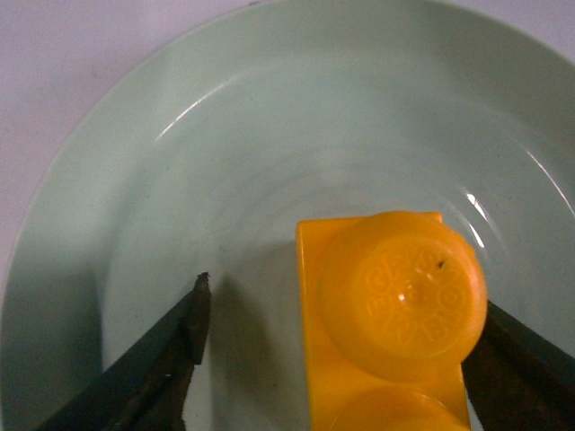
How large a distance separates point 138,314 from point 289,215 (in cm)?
5.3

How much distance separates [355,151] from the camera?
0.386ft

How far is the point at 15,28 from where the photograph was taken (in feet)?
0.41

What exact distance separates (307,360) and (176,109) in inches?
3.24

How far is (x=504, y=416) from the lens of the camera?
7.9 centimetres

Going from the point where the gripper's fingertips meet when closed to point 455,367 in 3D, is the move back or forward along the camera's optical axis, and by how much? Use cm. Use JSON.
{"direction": "back", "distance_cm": 2.8}

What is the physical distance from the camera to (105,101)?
0.315 feet

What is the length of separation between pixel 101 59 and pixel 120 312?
0.08m

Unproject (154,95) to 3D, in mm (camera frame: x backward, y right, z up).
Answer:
(-105, -41, 37)

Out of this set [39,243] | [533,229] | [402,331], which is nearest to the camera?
[402,331]

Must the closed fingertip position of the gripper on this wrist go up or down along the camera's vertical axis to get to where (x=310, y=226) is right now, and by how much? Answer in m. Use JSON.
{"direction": "up", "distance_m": 0.022}

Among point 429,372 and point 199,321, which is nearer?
point 429,372

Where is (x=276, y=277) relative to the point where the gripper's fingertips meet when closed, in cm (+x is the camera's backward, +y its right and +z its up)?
(-0.7, -1.4, 0.6)

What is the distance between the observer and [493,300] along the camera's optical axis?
0.11m

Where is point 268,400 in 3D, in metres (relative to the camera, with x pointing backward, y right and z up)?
(-0.101, -0.008, -0.050)

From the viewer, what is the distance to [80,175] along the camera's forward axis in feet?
0.32

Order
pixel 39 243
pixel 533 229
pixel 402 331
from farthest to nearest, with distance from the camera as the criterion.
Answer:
pixel 533 229 → pixel 39 243 → pixel 402 331

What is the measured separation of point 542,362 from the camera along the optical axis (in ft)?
0.23

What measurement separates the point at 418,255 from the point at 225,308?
0.06 m

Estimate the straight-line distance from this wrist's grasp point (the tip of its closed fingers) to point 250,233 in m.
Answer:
0.03

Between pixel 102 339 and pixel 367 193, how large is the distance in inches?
3.43

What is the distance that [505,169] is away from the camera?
4.55 inches

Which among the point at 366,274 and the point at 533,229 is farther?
the point at 533,229

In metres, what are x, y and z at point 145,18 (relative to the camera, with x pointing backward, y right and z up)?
(-0.122, -0.051, 0.070)

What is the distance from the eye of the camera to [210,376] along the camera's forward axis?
0.10 metres

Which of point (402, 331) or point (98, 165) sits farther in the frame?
point (98, 165)

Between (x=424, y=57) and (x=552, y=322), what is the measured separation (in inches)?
3.52
